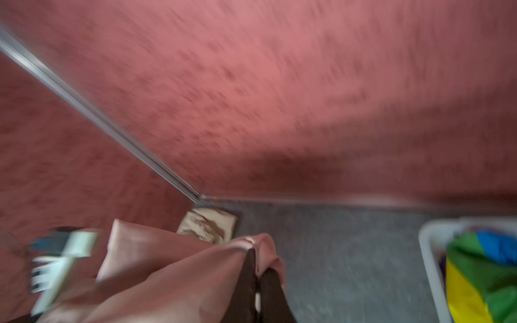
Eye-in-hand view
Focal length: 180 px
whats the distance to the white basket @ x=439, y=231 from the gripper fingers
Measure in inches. 16.0 inches
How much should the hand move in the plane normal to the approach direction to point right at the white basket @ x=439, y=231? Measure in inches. 13.0 inches to the right, 6.6 inches down
